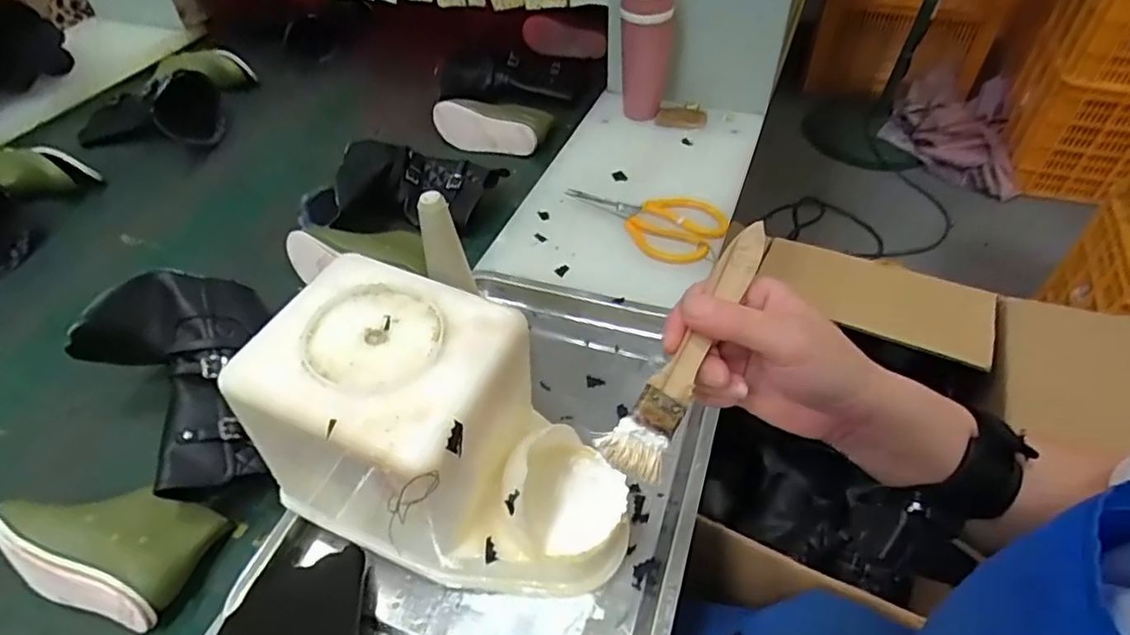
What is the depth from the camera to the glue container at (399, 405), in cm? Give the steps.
Edge pixels: (229, 359), (626, 551)
Real span across the line of sight ≈ 29.8 cm
Span in pixels = sqrt((626 - 229)^2 + (551 - 359)^2) = 441 px
Focal length ≈ 620 px
Depth = focal length * real span / span in pixels = 620 * 29.8 / 441 = 41.9 cm
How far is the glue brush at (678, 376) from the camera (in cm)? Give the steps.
Edge pixels: (756, 221), (631, 480)
Real span across the line of sight ≈ 13.7 cm
Span in pixels = sqrt((756 - 631)^2 + (480 - 221)^2) = 288 px
Depth = focal length * real span / span in pixels = 620 * 13.7 / 288 = 29.5 cm
